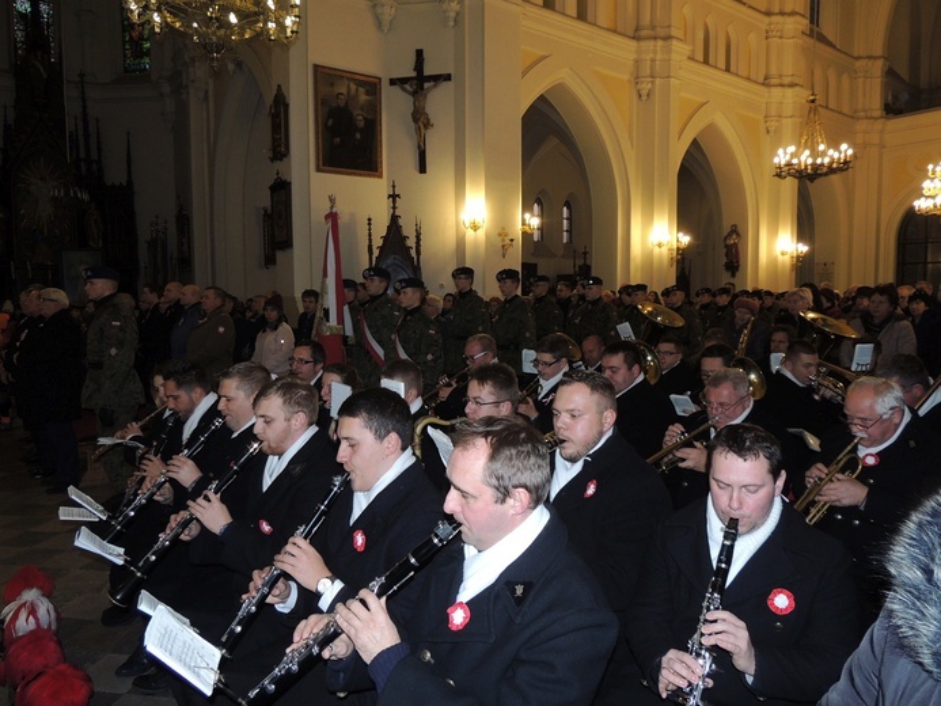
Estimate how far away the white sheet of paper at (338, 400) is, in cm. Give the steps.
Endpoints: (338, 382), (336, 418)
Real size ≈ 22.3 cm
Size in pixels = √((338 − 336)² + (418 − 382)²) = 36 px
Focal length ≈ 810 px
Distance = focal length × real size ÷ size in pixels = 810 × 22.3 ÷ 36 = 501.8 cm
